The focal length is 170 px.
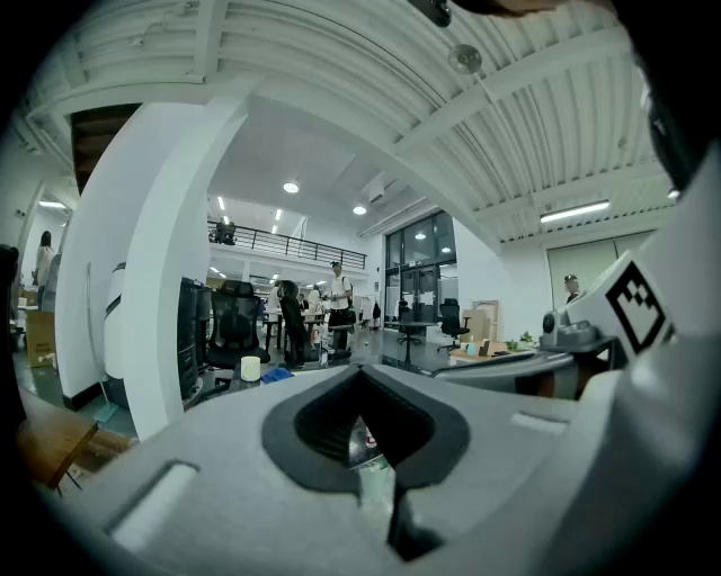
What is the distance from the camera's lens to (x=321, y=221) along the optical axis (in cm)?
709.5

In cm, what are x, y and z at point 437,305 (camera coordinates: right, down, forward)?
(262.1, 70.0, 544.1)

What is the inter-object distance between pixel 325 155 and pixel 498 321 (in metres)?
6.533

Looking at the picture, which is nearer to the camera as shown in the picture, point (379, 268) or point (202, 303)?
point (202, 303)

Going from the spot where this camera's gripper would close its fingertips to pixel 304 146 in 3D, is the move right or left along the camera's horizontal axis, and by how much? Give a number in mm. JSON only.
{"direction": "left", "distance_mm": 1531}

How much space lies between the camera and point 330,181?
536.1 cm

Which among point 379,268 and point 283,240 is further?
point 379,268

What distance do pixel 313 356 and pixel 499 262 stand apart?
480.9 cm

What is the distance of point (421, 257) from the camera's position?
6226 mm

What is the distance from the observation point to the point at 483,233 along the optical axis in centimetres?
279.1

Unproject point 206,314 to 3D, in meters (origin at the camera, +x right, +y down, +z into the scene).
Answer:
(-1.646, 0.320, 1.452)

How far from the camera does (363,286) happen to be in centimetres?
757.3

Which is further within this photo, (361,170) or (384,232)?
(384,232)

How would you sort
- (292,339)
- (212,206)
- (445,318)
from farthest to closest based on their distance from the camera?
(212,206) → (445,318) → (292,339)

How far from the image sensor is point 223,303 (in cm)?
144.5

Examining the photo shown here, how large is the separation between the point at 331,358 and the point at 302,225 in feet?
21.388

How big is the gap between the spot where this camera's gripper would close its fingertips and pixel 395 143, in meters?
2.064

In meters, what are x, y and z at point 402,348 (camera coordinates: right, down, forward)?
(1.041, 1.554, 3.948)

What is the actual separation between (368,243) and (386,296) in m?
2.745

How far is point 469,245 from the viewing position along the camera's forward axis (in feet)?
14.480

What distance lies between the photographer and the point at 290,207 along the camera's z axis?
19.832ft

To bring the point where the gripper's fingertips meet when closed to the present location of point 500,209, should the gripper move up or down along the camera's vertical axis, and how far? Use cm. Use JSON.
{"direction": "up", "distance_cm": 127.1}

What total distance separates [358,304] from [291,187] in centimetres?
505.6

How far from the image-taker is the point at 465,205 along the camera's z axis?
2.266 m

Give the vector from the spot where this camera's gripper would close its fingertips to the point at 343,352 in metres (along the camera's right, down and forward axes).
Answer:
(-0.175, 0.612, 1.482)

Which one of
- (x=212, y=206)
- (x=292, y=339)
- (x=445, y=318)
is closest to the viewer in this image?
(x=292, y=339)

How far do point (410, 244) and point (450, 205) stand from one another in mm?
4722
